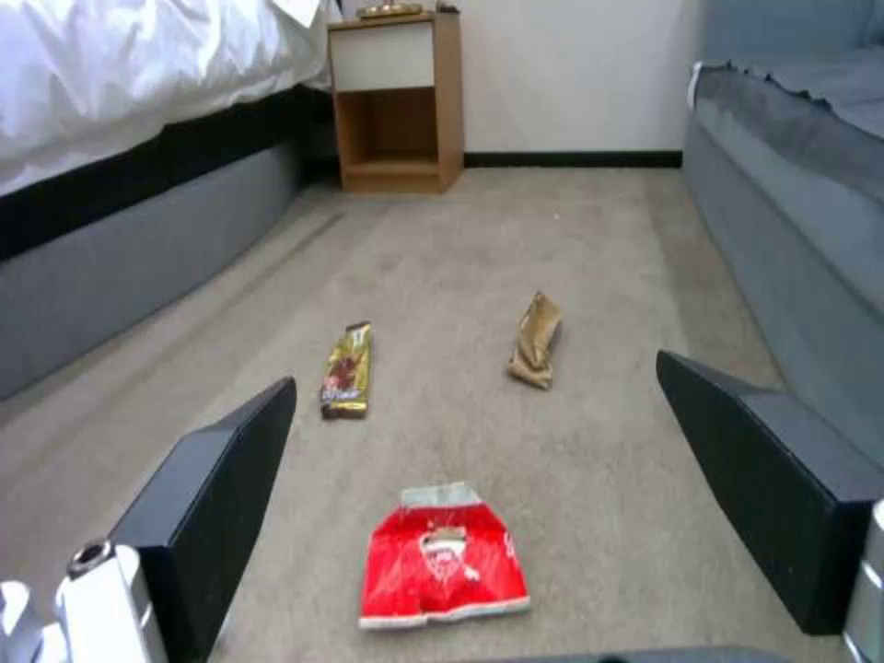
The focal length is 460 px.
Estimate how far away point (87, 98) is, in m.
0.799
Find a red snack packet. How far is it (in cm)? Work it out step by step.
Location: (443, 563)
Edge pixels: (365, 564), (513, 543)
Apparent span = sqrt((513 - 365)^2 + (564 - 543)^2) = 149 px
Actual span ≈ 15.1 cm
Depth = focal length * actual span / apparent span = 460 * 15.1 / 149 = 46.6 cm
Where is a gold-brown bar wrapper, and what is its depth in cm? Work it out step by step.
Location: (348, 369)
Edge pixels: (326, 368), (369, 371)
Apparent span = sqrt((369 - 326)^2 + (371 - 368)^2) = 43 px
Actual span ≈ 7.2 cm
Depth = focal length * actual span / apparent span = 460 * 7.2 / 43 = 77.0 cm
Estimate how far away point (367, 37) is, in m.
1.477
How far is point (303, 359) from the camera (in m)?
0.834
